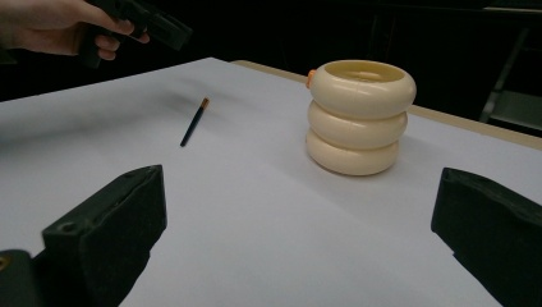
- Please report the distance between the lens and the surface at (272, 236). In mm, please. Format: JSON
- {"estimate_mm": 226}
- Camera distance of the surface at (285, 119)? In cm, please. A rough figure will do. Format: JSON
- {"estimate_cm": 41}
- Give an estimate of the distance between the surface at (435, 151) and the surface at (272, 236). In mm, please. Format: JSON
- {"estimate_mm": 230}
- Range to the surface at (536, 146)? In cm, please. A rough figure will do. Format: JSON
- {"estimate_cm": 37}
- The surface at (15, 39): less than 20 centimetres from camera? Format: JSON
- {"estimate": false}
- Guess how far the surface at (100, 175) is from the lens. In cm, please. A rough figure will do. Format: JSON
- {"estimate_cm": 30}
